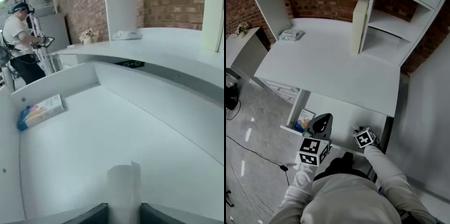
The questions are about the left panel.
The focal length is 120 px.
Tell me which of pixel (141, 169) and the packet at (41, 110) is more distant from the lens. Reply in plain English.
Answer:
It would be the packet at (41, 110).
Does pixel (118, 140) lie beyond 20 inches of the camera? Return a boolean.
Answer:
false
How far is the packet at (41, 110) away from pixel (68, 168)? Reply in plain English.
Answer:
My estimate is 7.9 inches.
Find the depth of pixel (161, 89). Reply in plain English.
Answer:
Close to 7.6 inches.
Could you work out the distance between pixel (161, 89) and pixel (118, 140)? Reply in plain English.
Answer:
It's about 4.5 inches.
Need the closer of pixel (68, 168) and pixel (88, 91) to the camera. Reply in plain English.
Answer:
The nearer one is pixel (68, 168).
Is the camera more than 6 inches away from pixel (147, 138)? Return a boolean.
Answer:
true
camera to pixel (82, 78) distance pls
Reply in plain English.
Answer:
It's roughly 16.1 inches from the lens.
